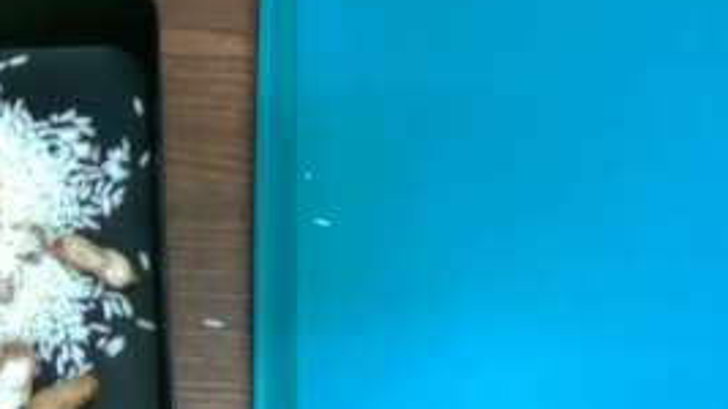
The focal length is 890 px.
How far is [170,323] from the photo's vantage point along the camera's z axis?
0.311 m

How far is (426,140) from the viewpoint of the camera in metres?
0.339

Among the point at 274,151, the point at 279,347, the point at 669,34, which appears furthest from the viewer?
the point at 669,34

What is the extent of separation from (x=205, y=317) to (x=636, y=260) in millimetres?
158

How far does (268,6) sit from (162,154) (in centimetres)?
7.5

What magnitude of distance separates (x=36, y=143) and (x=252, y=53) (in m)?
0.084

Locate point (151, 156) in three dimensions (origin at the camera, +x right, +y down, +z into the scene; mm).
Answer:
(-74, -17, 328)

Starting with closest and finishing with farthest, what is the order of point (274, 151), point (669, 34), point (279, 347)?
point (279, 347), point (274, 151), point (669, 34)

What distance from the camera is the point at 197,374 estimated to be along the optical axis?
305 mm

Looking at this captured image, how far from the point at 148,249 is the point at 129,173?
3.0cm

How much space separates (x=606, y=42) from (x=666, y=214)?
0.256 feet

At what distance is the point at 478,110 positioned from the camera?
34.5 centimetres

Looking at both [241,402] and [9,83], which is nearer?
[241,402]

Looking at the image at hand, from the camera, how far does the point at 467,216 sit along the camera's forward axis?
0.329 m

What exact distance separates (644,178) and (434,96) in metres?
0.088

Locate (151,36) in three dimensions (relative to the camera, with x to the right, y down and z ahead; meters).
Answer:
(-0.072, -0.058, 0.320)

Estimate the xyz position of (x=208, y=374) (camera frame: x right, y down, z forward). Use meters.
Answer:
(-0.051, 0.058, 0.305)

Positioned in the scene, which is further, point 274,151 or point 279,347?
point 274,151

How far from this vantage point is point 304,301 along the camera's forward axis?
0.313 metres

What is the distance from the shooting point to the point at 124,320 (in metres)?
0.307

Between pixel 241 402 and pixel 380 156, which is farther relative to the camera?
pixel 380 156

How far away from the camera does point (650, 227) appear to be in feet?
1.086

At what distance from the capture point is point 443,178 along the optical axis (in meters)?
0.334
